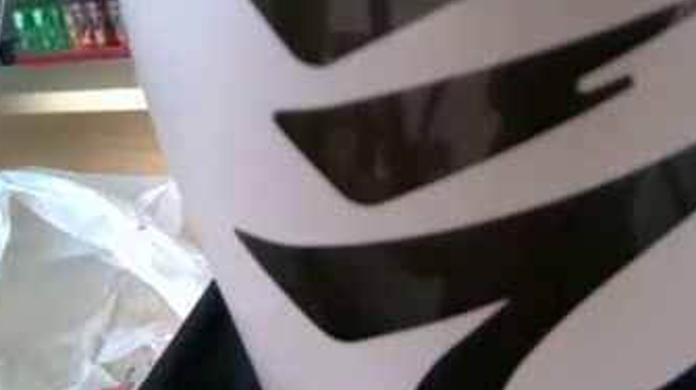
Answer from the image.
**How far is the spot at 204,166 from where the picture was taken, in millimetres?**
The depth is 61 millimetres.

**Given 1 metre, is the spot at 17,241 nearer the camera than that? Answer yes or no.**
yes

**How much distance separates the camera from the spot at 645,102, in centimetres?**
Somewhere near 4 centimetres.

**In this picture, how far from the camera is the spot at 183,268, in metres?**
The depth is 0.43 metres.

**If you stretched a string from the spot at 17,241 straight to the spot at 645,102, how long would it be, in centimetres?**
Straight line: 45 centimetres.

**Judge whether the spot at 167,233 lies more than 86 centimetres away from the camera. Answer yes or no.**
no

